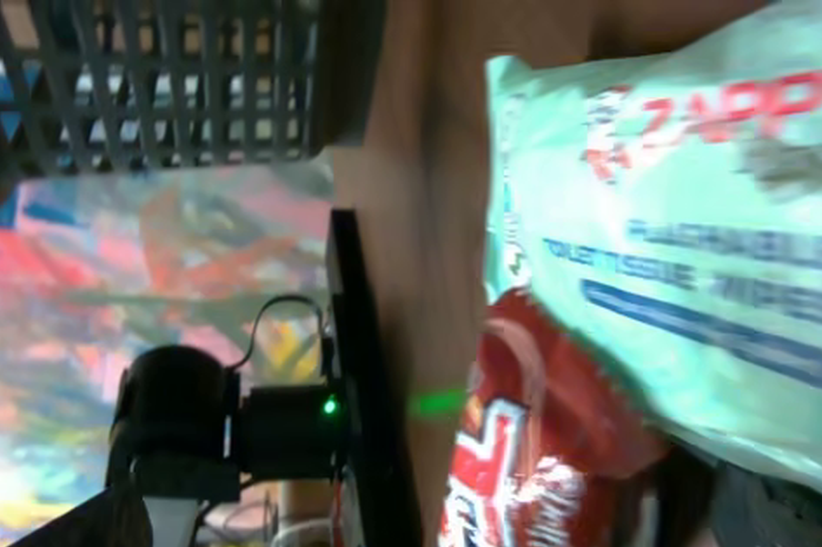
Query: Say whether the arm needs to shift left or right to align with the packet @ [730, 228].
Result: right
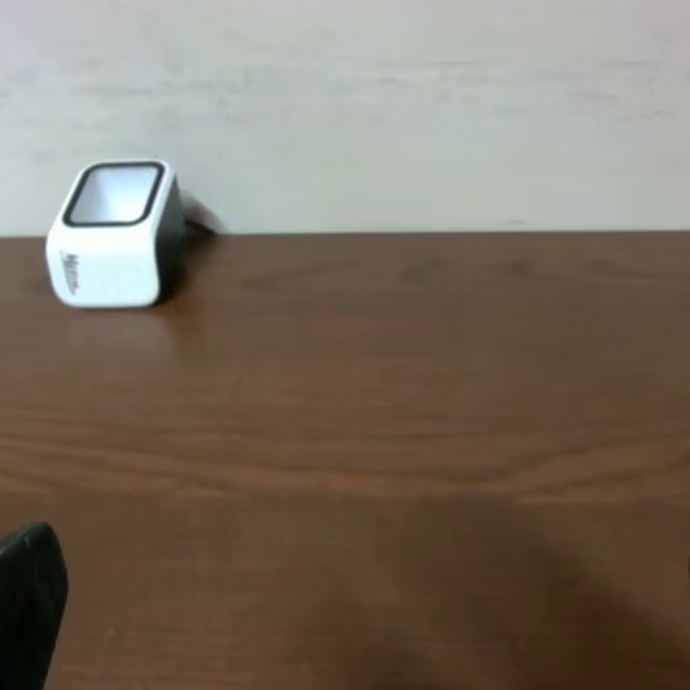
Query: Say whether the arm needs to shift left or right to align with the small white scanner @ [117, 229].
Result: left
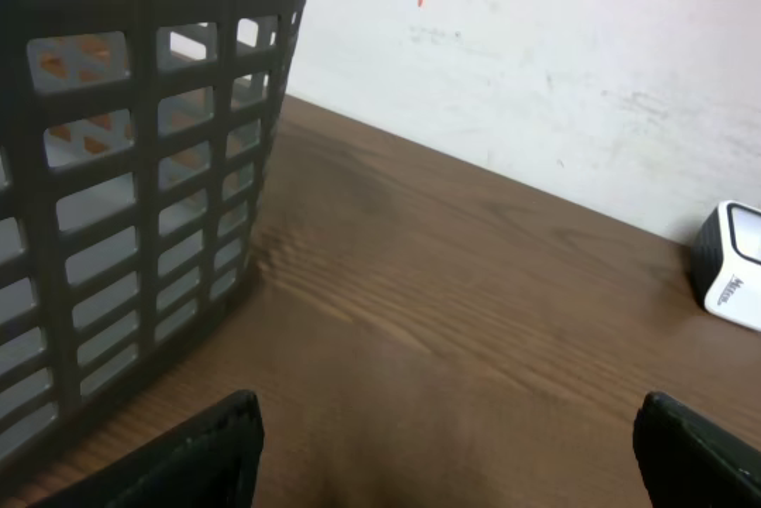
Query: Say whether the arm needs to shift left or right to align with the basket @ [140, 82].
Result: left
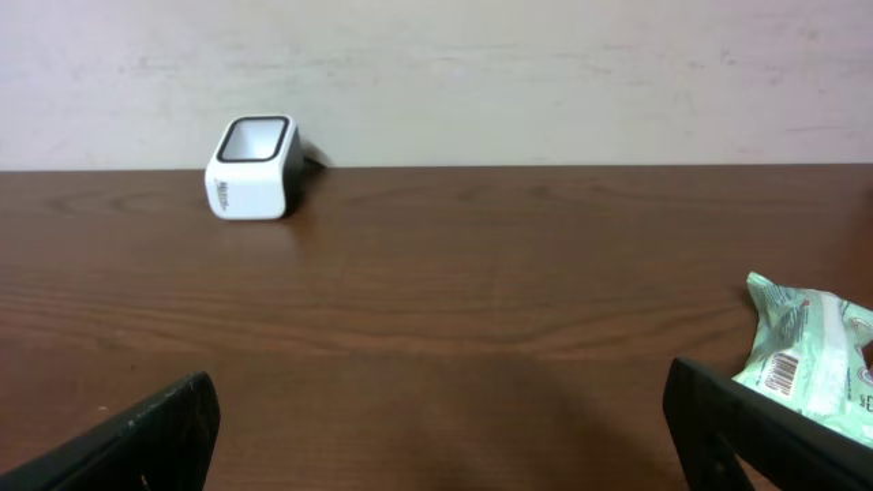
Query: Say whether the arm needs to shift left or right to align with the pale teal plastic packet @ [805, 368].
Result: right
